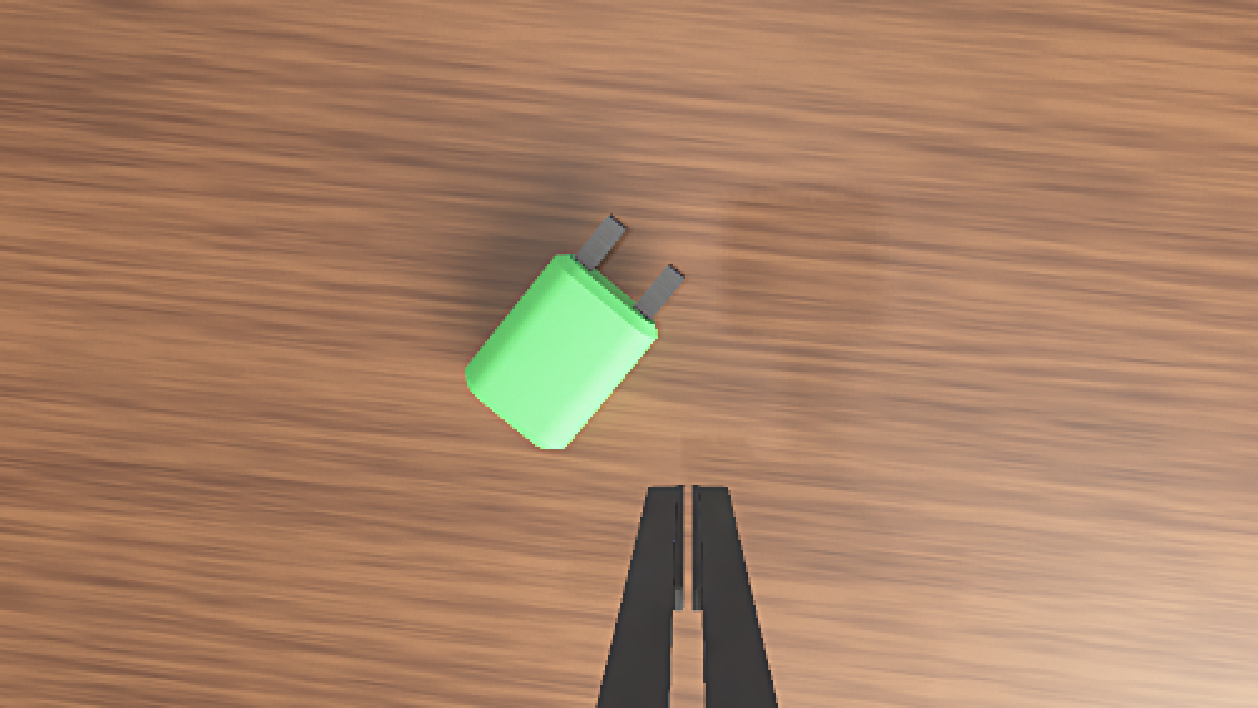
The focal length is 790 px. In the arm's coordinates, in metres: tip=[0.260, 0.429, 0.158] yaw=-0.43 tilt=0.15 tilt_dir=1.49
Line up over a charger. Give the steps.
Charger: at (566, 342)
Spot straight below the gripper: (698, 415)
Error right in the picture ≈ -0.036 m
Error up in the picture ≈ 0.026 m
Picture right, in the arm's axes = (cos(yaw), sin(yaw)) = (cos(-0.43), sin(-0.43)) = (0.909, -0.417)
Picture up, in the arm's axes = (-sin(yaw), cos(yaw)) = (0.417, 0.909)
Move = error right * picture right + error up * picture up = -0.036 * (0.909, -0.417) + 0.026 * (0.417, 0.909) = (-0.022, 0.039) m
New position = tip + move = (0.260, 0.429) + (-0.022, 0.039) = (0.238, 0.468) m
Distance to move = sqrt((-0.022)^2 + 0.039^2) = 0.045 m
Already lined up (within 0.02 m)? 0.045 >= 0.02, so no
